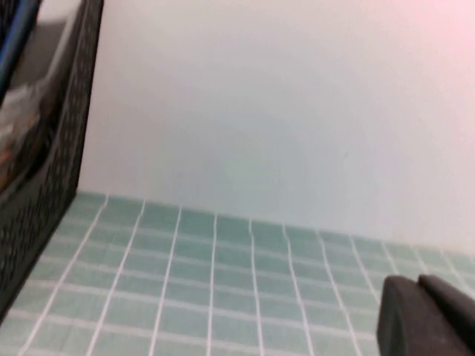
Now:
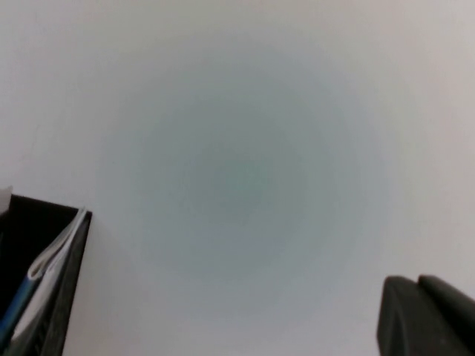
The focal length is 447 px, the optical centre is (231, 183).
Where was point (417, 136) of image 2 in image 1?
out of view
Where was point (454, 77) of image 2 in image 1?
out of view
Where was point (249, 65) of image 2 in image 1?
out of view
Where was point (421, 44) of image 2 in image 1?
out of view
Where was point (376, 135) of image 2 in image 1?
out of view
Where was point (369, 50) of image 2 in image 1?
out of view
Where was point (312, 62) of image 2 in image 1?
out of view
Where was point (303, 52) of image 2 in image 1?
out of view
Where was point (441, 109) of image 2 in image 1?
out of view
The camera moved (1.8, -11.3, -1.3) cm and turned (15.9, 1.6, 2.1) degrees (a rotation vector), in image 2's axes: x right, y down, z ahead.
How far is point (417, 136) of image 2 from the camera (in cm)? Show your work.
Match in image 1: out of view, so can't triangulate
Depth by eye ≈ 34.7 cm
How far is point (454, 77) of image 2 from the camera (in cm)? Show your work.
Match in image 1: out of view, so can't triangulate
Depth by eye ≈ 34.2 cm
